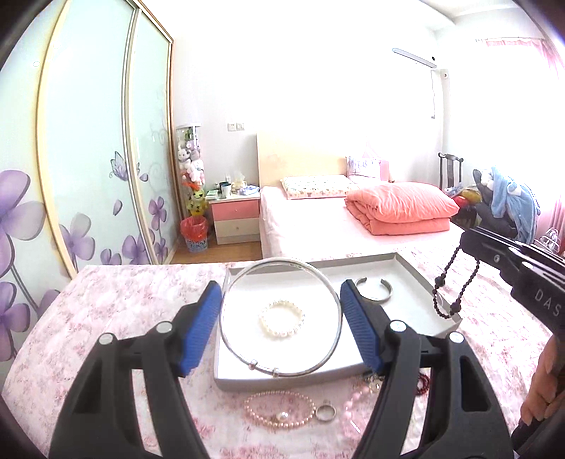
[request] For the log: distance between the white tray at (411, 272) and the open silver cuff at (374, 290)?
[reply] approximately 82 mm
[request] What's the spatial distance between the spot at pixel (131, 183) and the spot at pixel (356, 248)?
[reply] approximately 1491 mm
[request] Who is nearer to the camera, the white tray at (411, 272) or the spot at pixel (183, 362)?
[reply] the spot at pixel (183, 362)
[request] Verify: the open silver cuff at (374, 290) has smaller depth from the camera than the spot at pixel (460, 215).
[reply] yep
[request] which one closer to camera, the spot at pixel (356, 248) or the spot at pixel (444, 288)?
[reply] the spot at pixel (444, 288)
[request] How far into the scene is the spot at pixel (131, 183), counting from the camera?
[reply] approximately 1204 mm
